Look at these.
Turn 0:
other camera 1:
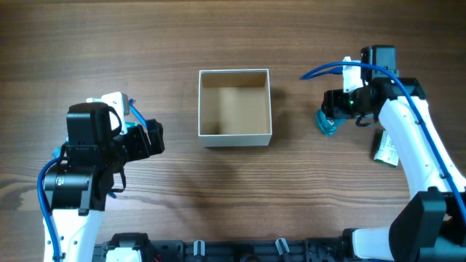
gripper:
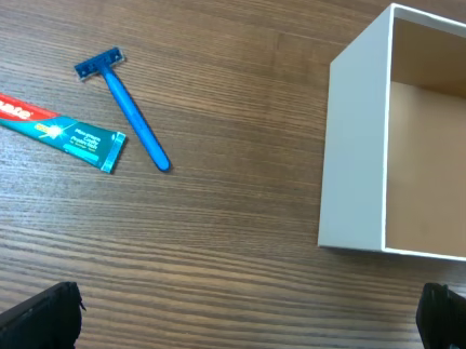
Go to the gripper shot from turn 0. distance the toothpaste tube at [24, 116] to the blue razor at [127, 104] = 7.7 cm.
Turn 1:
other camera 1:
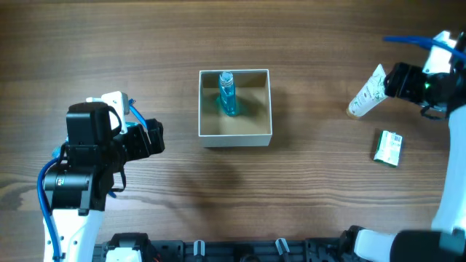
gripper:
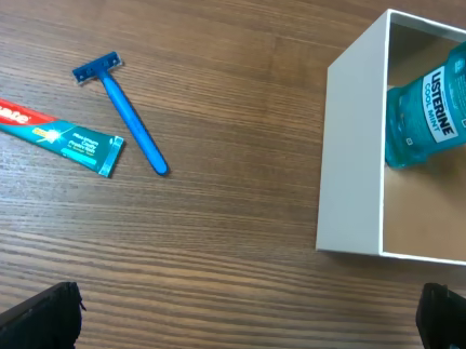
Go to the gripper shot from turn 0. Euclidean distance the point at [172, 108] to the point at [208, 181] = 7.3 cm.
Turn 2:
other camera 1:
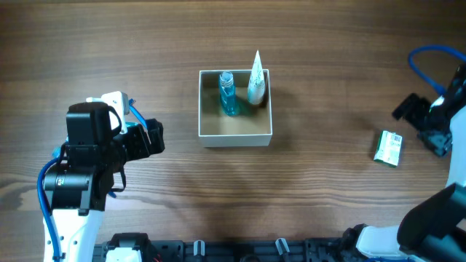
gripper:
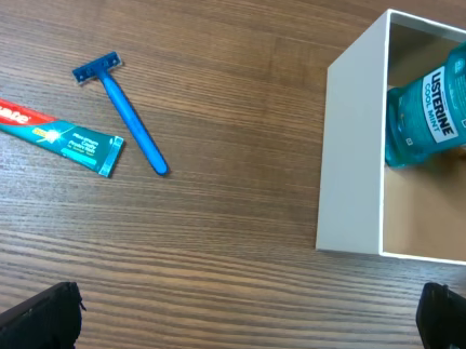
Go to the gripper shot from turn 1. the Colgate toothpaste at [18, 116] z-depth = 27.8 cm.
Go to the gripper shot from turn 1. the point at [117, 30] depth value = 32.2 cm.
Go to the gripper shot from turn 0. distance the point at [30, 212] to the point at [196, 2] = 23.7 cm.
